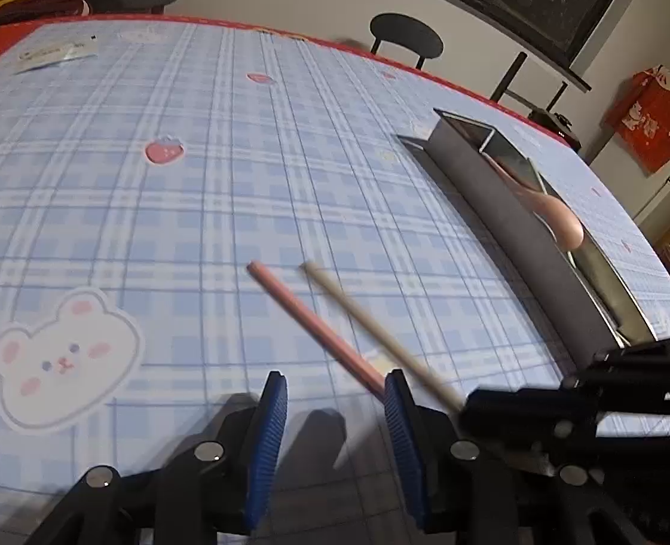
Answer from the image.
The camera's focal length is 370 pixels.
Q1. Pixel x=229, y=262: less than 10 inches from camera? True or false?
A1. true

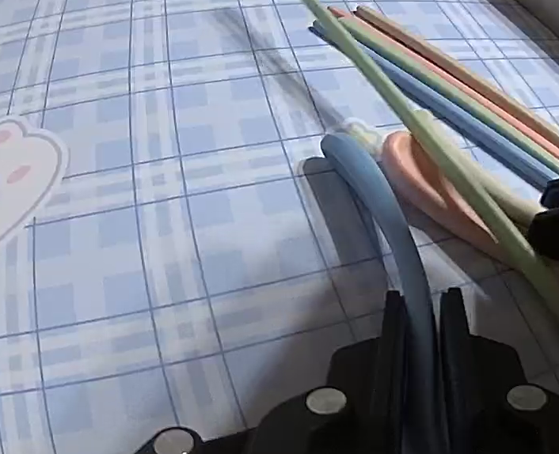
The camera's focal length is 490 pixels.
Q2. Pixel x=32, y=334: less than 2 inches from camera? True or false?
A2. false

